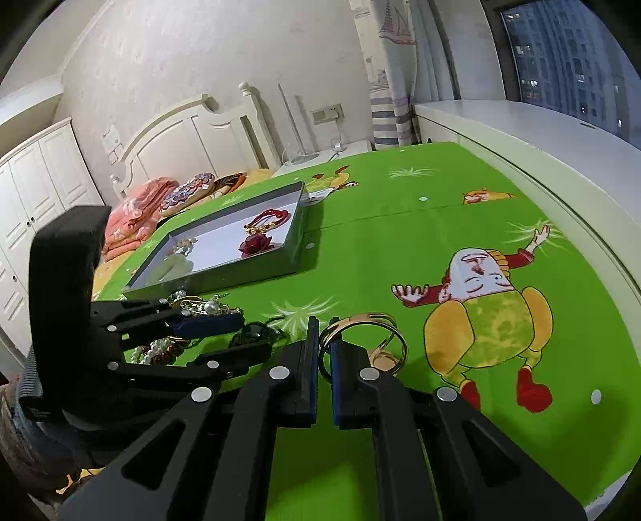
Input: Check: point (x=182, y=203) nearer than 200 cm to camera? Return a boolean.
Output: True
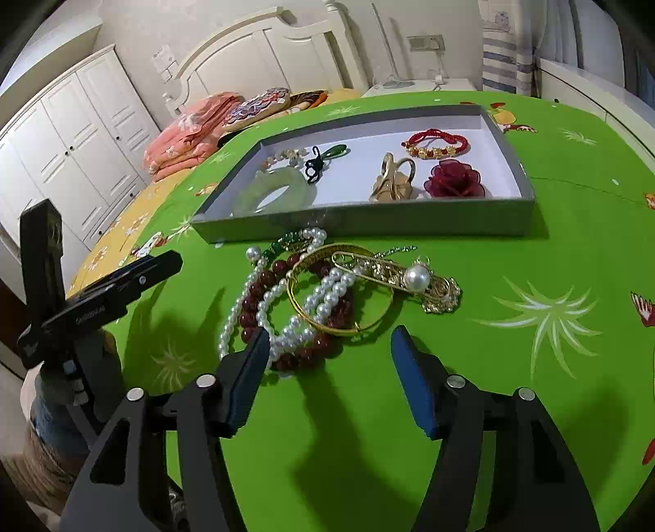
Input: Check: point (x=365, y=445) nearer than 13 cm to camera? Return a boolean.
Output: True
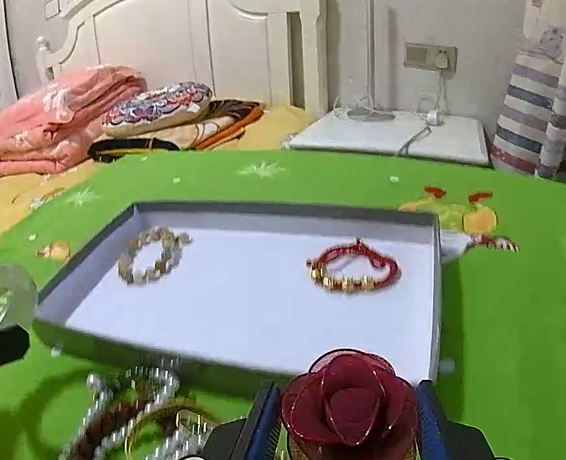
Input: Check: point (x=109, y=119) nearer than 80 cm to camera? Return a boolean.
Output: False
